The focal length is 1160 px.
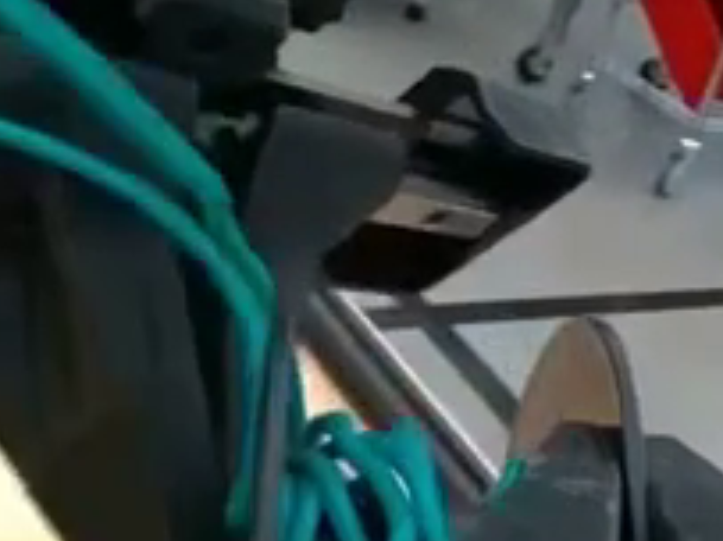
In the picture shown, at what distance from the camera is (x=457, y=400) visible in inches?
74.35

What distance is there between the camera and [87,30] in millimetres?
175

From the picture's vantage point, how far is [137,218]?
0.518 ft

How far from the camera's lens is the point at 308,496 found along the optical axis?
0.129 m

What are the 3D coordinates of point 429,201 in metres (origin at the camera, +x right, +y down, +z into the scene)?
(0.014, -0.014, 0.230)

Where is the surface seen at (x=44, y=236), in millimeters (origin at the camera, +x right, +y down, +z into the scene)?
(-41, -4, 160)

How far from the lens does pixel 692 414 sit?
204.2cm

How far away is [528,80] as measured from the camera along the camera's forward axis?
11.278ft

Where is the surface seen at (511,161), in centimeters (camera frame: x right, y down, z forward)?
(3.0, -2.1, 22.2)

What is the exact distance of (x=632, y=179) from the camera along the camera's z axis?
2.992m

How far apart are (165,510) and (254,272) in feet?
0.118

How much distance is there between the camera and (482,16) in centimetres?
382.3

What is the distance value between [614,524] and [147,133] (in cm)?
9.2

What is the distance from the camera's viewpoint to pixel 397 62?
3238 mm
